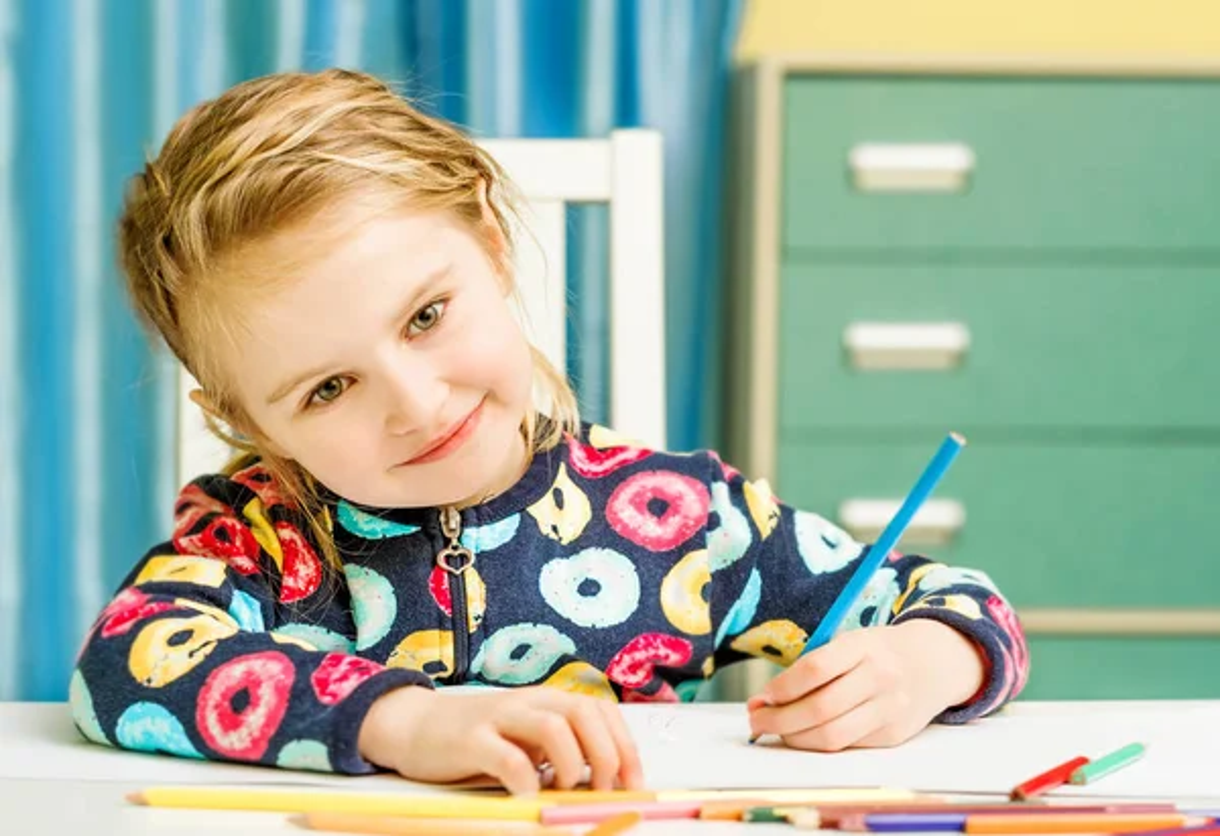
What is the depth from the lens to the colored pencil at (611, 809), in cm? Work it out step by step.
Edge pixels: (539, 816), (700, 808)
Actual size across the line of sight ≈ 7.0 cm
Apparent size = sqrt((700 - 539)^2 + (816 - 808)^2) = 161 px
Focal length ≈ 2760 px
Depth = focal length * actual size / apparent size = 2760 * 7.0 / 161 = 120.0 cm
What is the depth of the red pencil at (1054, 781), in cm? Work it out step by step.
Edge pixels: (1009, 798), (1089, 761)
Actual size across the line of sight ≈ 4.1 cm
Apparent size = sqrt((1089 - 1009)^2 + (798 - 761)^2) = 88 px
Depth = focal length * actual size / apparent size = 2760 * 4.1 / 88 = 128.6 cm
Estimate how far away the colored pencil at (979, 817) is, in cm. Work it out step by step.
Edge pixels: (786, 822), (1181, 817)
Actual size across the line of sight ≈ 17.2 cm
Apparent size = sqrt((1181 - 786)^2 + (822 - 817)^2) = 395 px
Depth = focal length * actual size / apparent size = 2760 * 17.2 / 395 = 120.2 cm
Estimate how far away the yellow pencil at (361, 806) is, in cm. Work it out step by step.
Edge pixels: (132, 795), (541, 808)
Actual size across the line of sight ≈ 18.2 cm
Apparent size = sqrt((541 - 132)^2 + (808 - 795)^2) = 409 px
Depth = focal length * actual size / apparent size = 2760 * 18.2 / 409 = 122.8 cm
